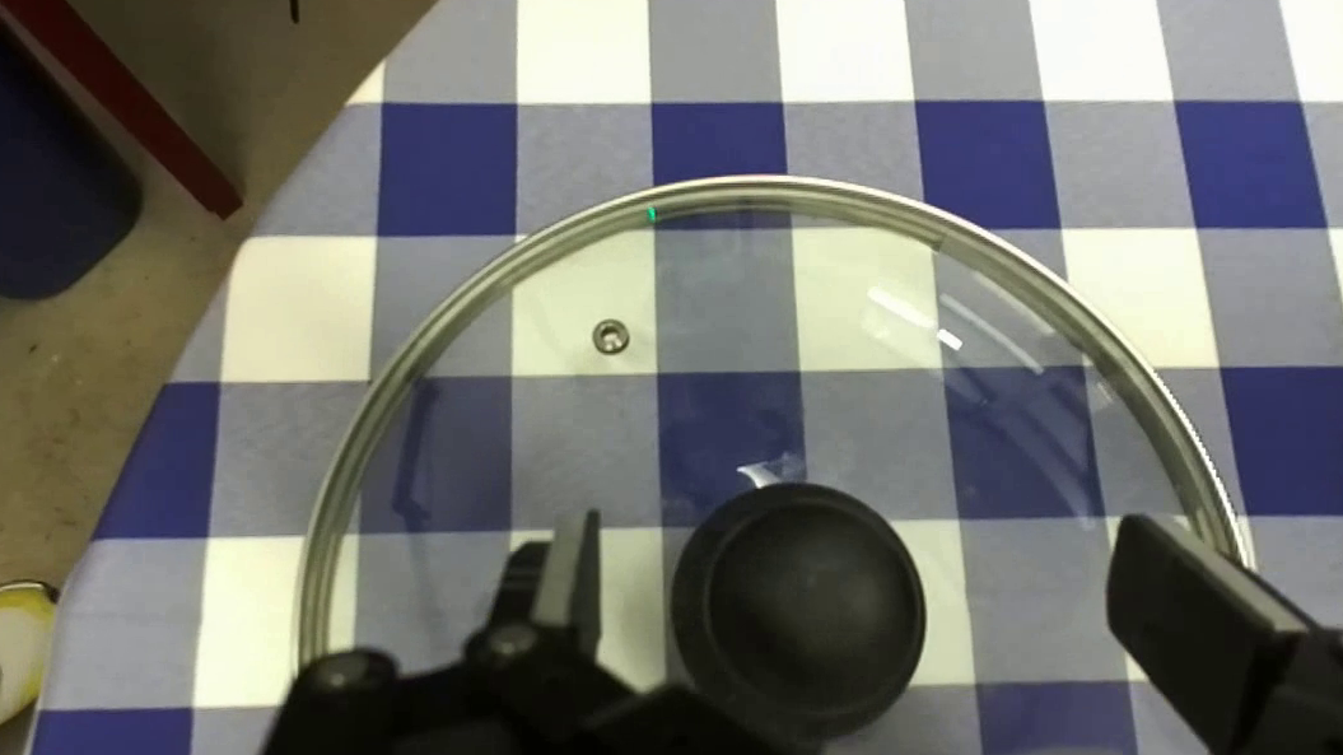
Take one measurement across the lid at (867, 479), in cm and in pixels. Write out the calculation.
Actual size ≈ 23.6 cm
Endpoints: (373, 384), (1246, 552)
Size in pixels = √((1246 - 373)² + (552 - 384)²) = 889 px
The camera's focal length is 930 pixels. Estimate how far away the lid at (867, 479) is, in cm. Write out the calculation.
Depth = focal length × actual size / size in pixels = 930 × 23.6 / 889 = 24.7 cm
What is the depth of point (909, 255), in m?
0.271
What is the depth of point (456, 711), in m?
0.110
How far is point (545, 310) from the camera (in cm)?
26.4
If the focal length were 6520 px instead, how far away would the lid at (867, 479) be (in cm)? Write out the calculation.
Depth = focal length × actual size / size in pixels = 6520 × 23.6 / 889 = 173.1 cm
